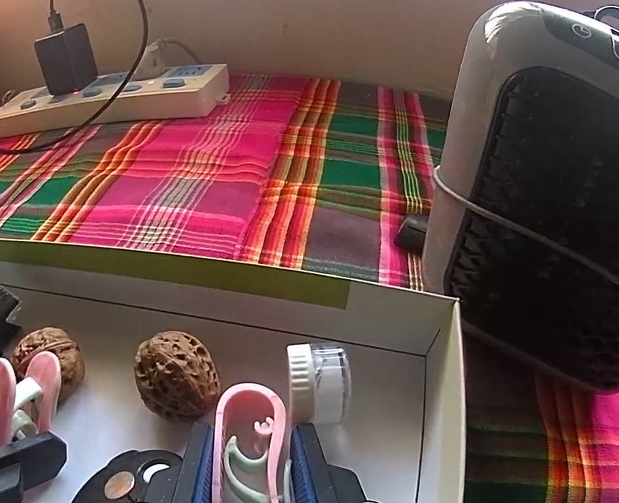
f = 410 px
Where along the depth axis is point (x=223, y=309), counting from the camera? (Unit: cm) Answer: 15.3
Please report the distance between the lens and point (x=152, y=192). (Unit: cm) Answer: 22.9
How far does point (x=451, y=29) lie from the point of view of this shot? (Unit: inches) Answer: 13.0
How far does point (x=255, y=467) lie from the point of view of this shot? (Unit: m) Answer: 0.108
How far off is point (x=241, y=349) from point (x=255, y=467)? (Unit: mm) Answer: 51
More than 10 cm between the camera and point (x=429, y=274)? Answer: Yes
